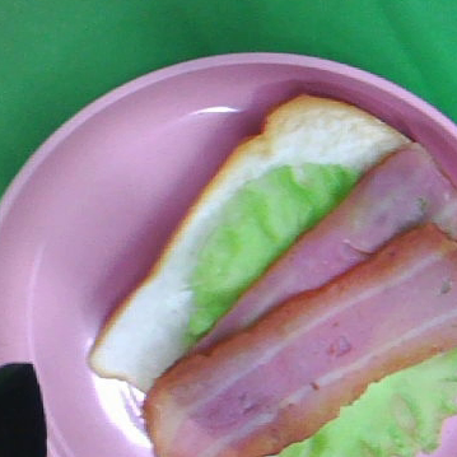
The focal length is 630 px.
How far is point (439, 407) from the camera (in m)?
0.239
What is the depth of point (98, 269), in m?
0.236
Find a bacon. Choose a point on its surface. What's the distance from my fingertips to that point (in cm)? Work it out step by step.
Where the fingertips would meet: pixel (296, 403), depth ≈ 12.1 cm
Bacon: pixel (250, 396), depth ≈ 21.7 cm
Forward = object depth − fingertip depth = 21.7 − 12.1 = 9.6 cm
Right of the fingertips ≈ -1.6 cm
Down from the fingertips ≈ 2.3 cm
Total distance = √(forward² + right² + down²) = √(9.6² + (-1.6)² + 2.3²) = 10.0 cm
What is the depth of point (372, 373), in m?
0.226
